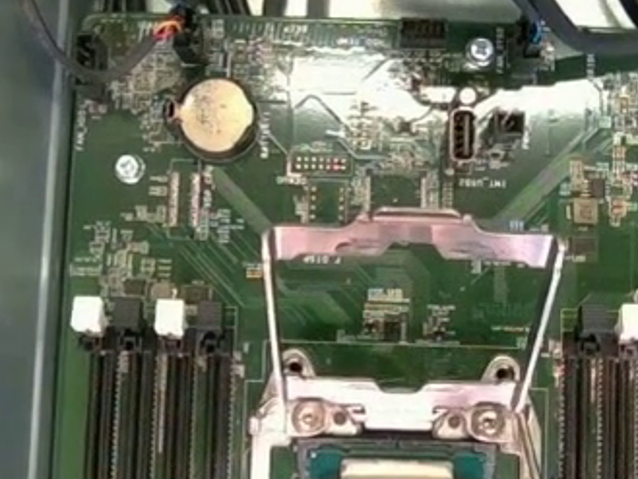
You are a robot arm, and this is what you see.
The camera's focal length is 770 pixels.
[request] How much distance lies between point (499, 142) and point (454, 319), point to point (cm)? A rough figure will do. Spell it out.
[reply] five centimetres
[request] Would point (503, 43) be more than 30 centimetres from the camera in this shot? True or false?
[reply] false
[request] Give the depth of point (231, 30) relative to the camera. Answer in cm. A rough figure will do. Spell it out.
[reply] twenty-two centimetres
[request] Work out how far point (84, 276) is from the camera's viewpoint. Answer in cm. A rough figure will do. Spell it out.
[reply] twenty-one centimetres
